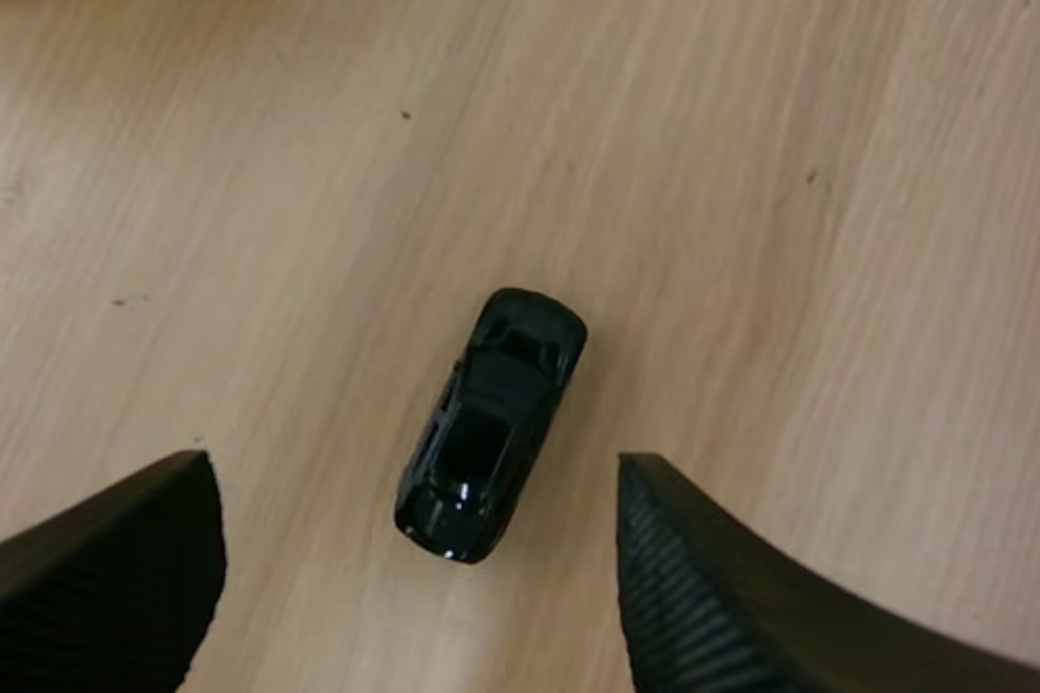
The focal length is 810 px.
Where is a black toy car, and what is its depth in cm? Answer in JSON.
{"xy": [466, 476], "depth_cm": 18.8}
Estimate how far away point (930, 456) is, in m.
0.199
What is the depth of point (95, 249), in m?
0.228
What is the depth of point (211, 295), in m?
0.223
